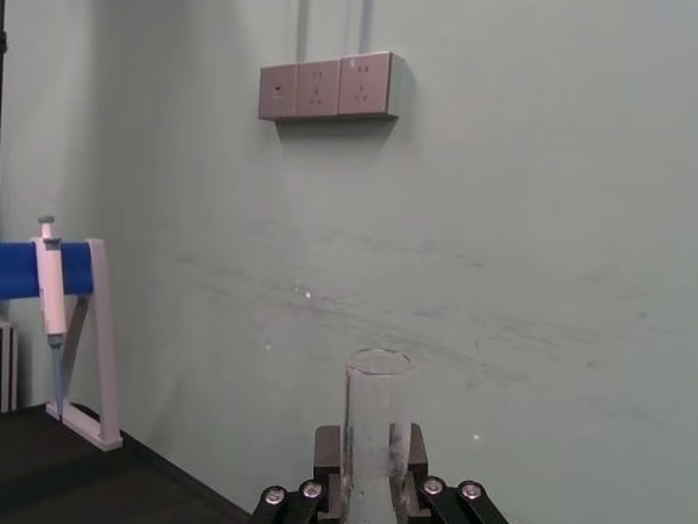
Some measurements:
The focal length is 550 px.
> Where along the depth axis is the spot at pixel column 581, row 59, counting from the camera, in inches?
The depth is 25.4 in.
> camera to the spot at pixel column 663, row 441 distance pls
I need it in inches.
I'd estimate 24.1 in.
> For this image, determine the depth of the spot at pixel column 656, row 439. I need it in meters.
Somewhere near 0.617 m.
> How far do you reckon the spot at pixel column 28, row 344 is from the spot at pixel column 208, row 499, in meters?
Roughly 1.259 m.
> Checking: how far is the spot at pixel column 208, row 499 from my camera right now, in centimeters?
About 63.7 cm.
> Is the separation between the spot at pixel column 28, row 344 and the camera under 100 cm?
no
